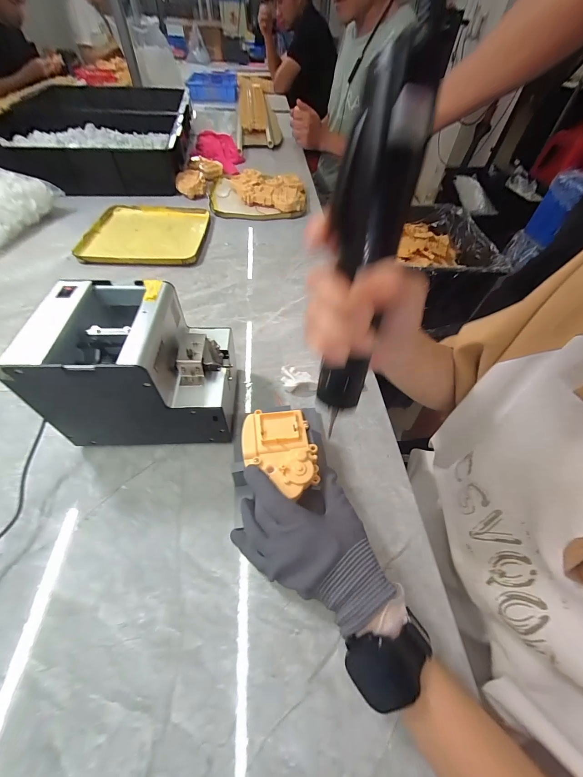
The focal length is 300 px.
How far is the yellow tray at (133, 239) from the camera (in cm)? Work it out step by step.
Edges: (83, 235), (206, 239)
True size: about 27.4 cm
Size in pixels = sqrt((206 - 83)^2 + (239 - 235)^2) = 123 px
Depth = focal length * true size / size in pixels = 300 * 27.4 / 123 = 66.8 cm
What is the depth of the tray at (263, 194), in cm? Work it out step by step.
Edges: (208, 195), (306, 195)
True size: about 25.5 cm
Size in pixels = 306 - 208 = 98 px
Depth = focal length * true size / size in pixels = 300 * 25.5 / 98 = 78.1 cm
